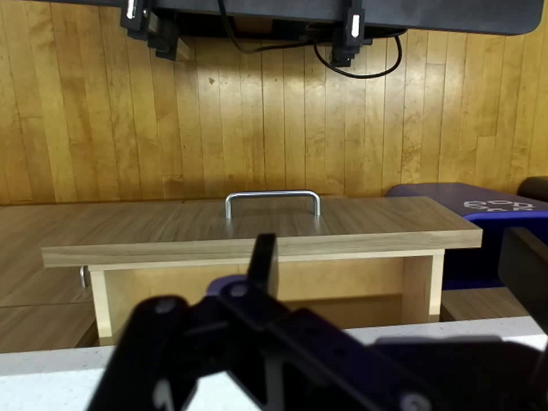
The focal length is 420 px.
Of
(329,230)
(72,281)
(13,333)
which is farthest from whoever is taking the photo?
(72,281)

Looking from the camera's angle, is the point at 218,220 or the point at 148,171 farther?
the point at 148,171

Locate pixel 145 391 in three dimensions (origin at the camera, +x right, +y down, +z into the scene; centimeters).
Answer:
(-2.5, 3.6, 8.4)

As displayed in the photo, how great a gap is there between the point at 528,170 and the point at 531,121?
0.478 ft

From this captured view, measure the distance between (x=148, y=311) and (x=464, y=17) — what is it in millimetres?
423

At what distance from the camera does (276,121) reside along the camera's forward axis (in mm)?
1135

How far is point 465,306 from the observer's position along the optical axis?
504mm

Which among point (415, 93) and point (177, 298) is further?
point (415, 93)

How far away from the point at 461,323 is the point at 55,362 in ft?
1.294

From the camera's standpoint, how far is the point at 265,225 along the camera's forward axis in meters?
0.457

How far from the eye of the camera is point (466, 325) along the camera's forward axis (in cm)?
42.2

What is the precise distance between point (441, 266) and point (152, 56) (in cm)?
92.2

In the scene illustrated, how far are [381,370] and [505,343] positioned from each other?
0.124 feet

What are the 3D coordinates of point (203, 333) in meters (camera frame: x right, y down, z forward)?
(-0.019, 0.034, 0.114)

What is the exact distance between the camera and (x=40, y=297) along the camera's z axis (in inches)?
22.85

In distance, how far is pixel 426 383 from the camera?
7.5 centimetres

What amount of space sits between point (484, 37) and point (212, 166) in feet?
2.696

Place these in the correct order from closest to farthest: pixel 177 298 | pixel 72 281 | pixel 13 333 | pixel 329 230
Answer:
pixel 177 298 < pixel 329 230 < pixel 13 333 < pixel 72 281

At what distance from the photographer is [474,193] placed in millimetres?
996

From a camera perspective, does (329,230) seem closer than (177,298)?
No

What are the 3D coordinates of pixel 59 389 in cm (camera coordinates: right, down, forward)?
(-18.6, 16.0, 38.4)

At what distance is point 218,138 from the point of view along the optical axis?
1142 millimetres

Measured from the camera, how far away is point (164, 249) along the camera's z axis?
413mm
